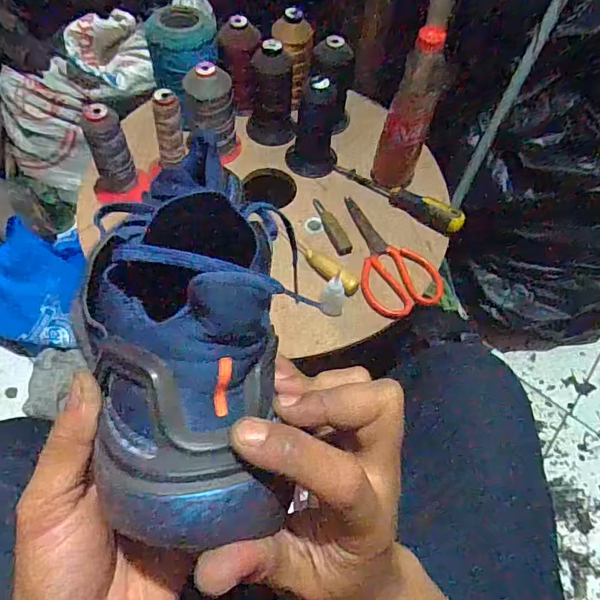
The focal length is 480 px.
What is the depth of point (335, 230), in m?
0.675
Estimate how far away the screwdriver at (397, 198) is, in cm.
70.6
